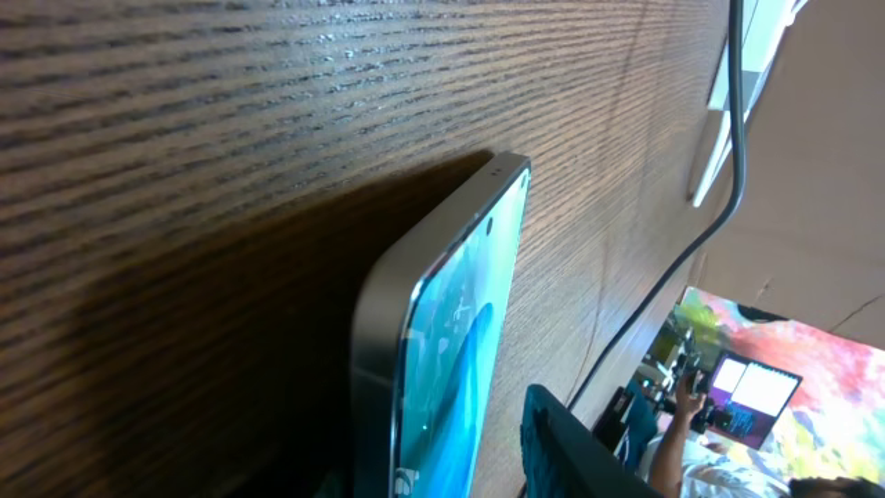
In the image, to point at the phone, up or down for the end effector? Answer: Up.
